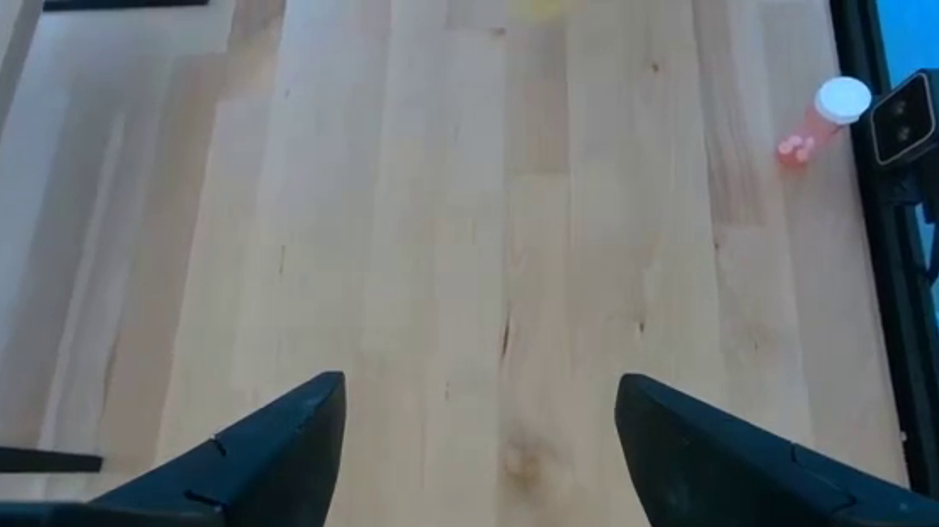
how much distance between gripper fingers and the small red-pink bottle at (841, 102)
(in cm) 34.7 cm
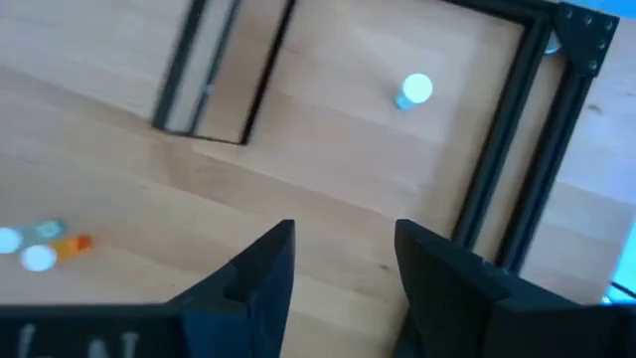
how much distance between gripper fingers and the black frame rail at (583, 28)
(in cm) 37.6 cm
